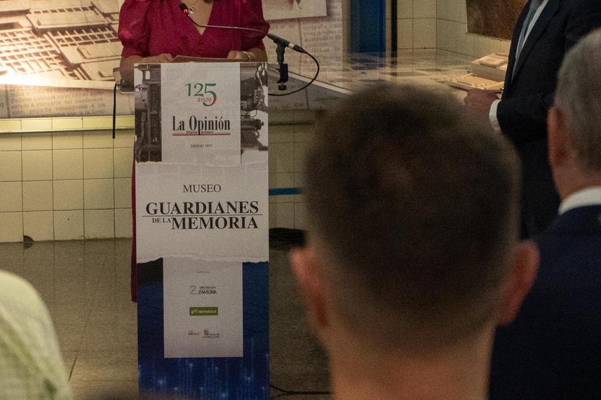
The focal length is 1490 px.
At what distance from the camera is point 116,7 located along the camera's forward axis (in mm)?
9184

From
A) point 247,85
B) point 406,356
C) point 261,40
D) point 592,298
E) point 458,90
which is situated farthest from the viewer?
point 458,90

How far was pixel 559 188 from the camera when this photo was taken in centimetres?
257

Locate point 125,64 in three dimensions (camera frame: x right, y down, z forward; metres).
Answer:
(-0.74, -0.57, 6.24)

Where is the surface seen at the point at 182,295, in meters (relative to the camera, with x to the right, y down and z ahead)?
(-0.42, 0.34, 5.23)

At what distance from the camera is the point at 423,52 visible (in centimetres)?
1034

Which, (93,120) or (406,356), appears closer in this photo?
(406,356)

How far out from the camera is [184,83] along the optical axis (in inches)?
201

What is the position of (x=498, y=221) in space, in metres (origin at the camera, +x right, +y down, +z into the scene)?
(0.20, 0.02, 1.49)

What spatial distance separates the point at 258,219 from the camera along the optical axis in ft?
17.1

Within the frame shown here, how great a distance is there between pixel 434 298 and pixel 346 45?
28.4 feet

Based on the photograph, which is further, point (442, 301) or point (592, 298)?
point (592, 298)

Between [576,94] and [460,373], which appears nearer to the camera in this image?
[460,373]

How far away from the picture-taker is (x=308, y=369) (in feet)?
21.4

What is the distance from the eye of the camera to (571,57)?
2595mm

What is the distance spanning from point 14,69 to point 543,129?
4.75 m

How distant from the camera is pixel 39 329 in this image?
6.50 feet

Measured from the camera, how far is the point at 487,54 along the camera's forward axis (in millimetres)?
9586

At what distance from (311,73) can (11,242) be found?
215 cm

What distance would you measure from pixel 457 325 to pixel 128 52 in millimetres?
5545

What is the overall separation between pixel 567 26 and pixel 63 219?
4.67 meters

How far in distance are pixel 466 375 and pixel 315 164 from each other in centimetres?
27

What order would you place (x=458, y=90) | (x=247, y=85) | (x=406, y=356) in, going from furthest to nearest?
1. (x=458, y=90)
2. (x=247, y=85)
3. (x=406, y=356)
